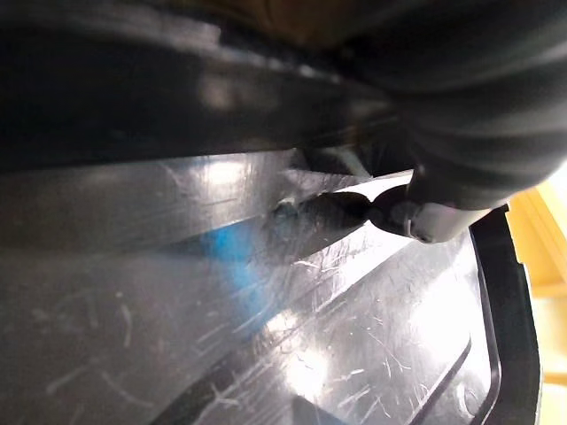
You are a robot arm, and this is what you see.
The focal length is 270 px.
More than 9in between the camera and point [369, 336]? (yes/no) Answer: No
I want to know how far point [193, 117] is from the camera. Answer: Around 2.4in
Next, the distance between point [137, 257] and point [193, 117]. Answer: Around 1.5in
